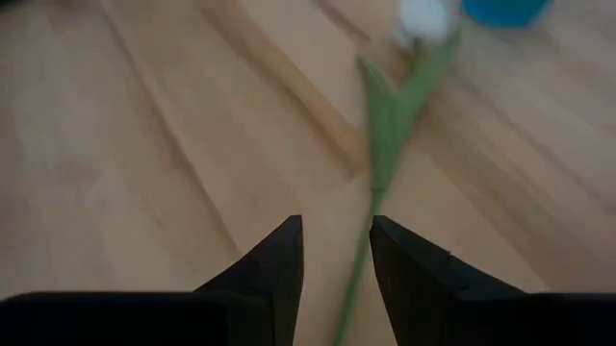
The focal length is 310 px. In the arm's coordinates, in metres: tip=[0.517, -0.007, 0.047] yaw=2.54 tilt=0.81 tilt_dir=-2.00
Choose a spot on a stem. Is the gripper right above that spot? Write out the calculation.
Stem: at (361, 259)
Going straight down, the gripper lands at: (350, 255)
Error right in the image ≈ 0.005 m
Error up in the image ≈ -0.002 m
Image right, in the arm's axes = (cos(yaw), sin(yaw)) = (cos(2.54), sin(2.54)) = (-0.824, 0.566)
Image up, in the arm's axes = (-sin(yaw), cos(yaw)) = (-0.566, -0.824)
Move = error right × image right + error up × image up = 0.005 × (-0.824, 0.566) + (-0.002) × (-0.566, -0.824) = (-0.003, 0.004) m
Target = tip + move = (0.517, -0.007) + (-0.003, 0.004) = (0.514, -0.003) m
Length of the move = √((-0.003)² + 0.004²) = 0.005 m
Lined up (within 0.02 m)? 0.005 < 0.02, so yes
